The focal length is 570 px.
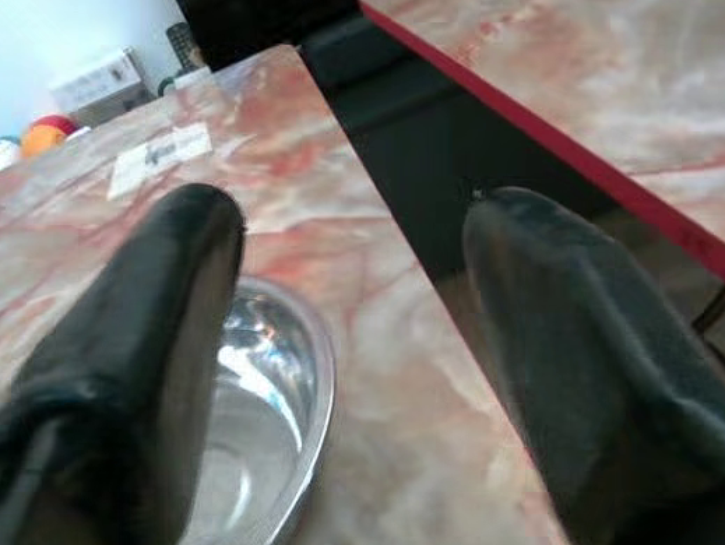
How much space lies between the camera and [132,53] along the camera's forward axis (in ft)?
3.68

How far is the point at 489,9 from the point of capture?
0.51 metres

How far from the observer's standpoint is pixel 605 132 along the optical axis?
0.28 metres

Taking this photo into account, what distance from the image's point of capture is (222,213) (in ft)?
0.29

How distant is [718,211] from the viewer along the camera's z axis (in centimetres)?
21.0

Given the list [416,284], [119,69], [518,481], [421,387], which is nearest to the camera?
[518,481]

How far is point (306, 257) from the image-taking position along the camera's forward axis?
1.005 ft

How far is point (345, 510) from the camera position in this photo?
0.17 metres

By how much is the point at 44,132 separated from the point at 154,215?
127.5cm

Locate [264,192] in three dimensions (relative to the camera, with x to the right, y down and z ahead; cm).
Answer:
(-7.0, -5.7, 39.3)

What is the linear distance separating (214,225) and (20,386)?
0.03 meters

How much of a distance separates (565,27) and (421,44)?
0.14 metres

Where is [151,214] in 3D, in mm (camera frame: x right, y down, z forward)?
(-31, -9, 82)

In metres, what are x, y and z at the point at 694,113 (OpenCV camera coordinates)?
(0.154, -0.074, 0.265)

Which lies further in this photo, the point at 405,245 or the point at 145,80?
the point at 145,80

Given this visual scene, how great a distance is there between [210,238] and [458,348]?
0.15 metres

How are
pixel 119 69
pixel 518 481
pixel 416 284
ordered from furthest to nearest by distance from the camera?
pixel 119 69 → pixel 416 284 → pixel 518 481

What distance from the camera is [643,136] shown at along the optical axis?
263 mm

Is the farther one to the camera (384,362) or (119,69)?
(119,69)

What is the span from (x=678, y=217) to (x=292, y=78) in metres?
0.48

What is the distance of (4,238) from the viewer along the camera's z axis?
518 mm

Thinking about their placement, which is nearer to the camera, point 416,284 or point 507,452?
point 507,452

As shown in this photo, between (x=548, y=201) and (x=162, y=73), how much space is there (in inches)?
48.13
